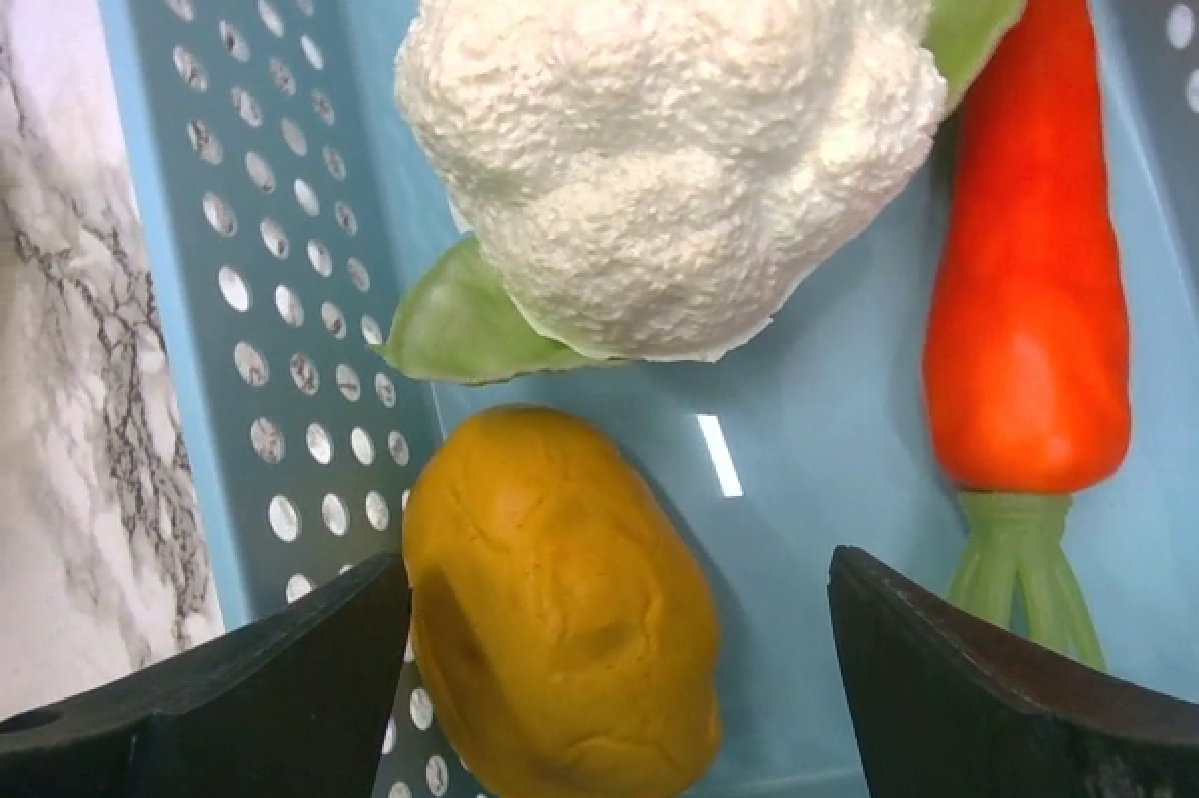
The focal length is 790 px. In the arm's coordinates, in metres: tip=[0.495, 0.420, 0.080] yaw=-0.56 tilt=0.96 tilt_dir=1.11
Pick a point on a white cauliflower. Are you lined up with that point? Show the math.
White cauliflower: pixel (654, 145)
Where the gripper would land if lowered vertically: (616, 564)
Gap right in the image ~ 0.012 m
Gap up in the image ~ 0.069 m
Image right, in the arm's axes = (cos(yaw), sin(yaw)) = (cos(-0.56), sin(-0.56)) = (0.847, -0.531)
Image up, in the arm's axes = (-sin(yaw), cos(yaw)) = (0.531, 0.847)
Move = gap right * image right + gap up * image up = 0.012 * (0.847, -0.531) + 0.069 * (0.531, 0.847) = (0.047, 0.052) m
Target = tip + move = (0.495, 0.420) + (0.047, 0.052) = (0.542, 0.472) m
Length of the move = sqrt(0.047**2 + 0.052**2) = 0.070 m
Lined up (within 0.02 m)? 0.070 >= 0.02, so no
